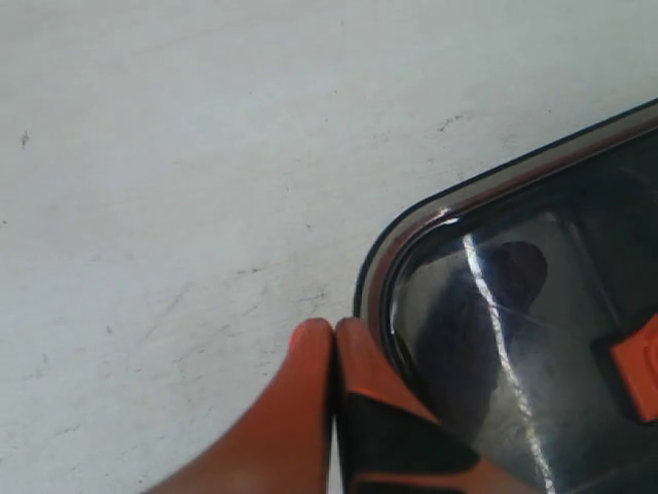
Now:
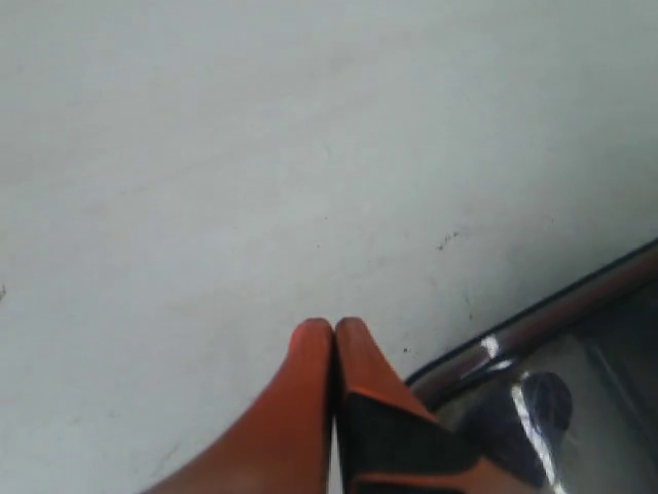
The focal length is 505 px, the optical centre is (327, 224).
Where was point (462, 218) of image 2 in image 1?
[464, 102]
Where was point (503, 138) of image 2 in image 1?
[511, 27]
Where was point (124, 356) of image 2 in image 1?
[140, 208]
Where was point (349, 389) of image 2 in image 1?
on the gripper
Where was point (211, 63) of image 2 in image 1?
out of view
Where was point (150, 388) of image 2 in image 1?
[164, 237]
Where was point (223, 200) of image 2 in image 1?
[235, 68]
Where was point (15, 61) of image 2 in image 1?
out of view
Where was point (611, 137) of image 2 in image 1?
[615, 33]
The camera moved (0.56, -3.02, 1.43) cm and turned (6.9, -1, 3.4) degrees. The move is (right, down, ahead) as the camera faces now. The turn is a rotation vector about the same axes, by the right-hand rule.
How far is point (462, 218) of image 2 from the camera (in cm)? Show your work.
In image 1: (464, 102)
Lens distortion: small
Without the rotation = (464, 102) rotated by (-6.9, 1, -3.4) degrees = (465, 156)
Disparity in y = 156 - 218 = -62 px
Pixels from centre = 156 - 224 = -68 px
Depth = (focal length * move down - pixels from centre * move ahead) / disparity = (505 * (-3.02) - (-68) * 1.43) / (-62) = (-1525.1 - (-97.24)) / (-62) = -1427.86 / (-62) = 23.0 cm
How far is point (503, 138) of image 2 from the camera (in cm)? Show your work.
In image 1: (511, 27)
Lens distortion: small
Without the rotation = (511, 27) rotated by (-6.9, 1, -3.4) degrees = (504, 83)
Disparity in y = 83 - 138 = -55 px
Pixels from centre = 83 - 224 = -141 px
Depth = (focal length * move down - pixels from centre * move ahead) / disparity = (505 * (-3.02) - (-141) * 1.43) / (-55) = (-1525.1 - (-201.63)) / (-55) = -1323.47 / (-55) = 24.1 cm
